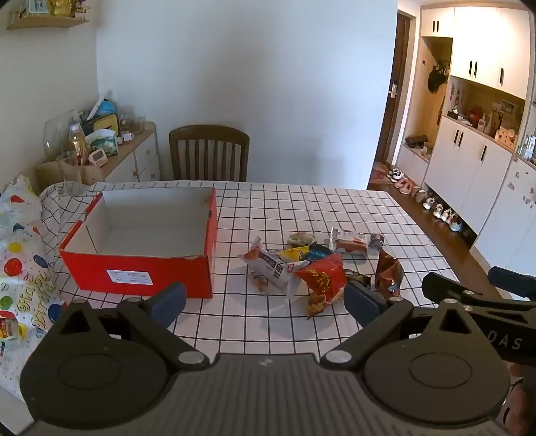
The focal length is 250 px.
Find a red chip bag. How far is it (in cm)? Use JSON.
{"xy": [324, 276], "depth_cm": 37.4}
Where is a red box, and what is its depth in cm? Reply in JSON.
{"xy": [136, 241], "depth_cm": 49.7}
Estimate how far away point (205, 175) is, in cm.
130.8
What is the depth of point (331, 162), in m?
1.36
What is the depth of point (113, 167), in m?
0.77
